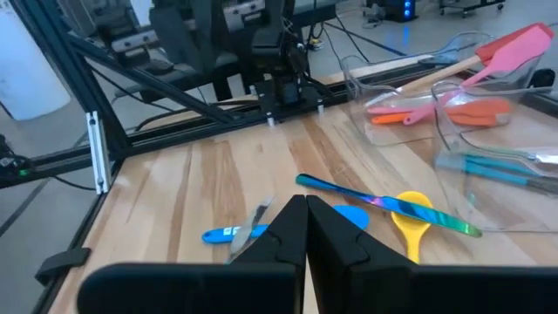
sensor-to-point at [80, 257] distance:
36.1 centimeters
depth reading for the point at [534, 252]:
27.0 centimeters
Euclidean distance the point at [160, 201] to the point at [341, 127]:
33.2 centimeters
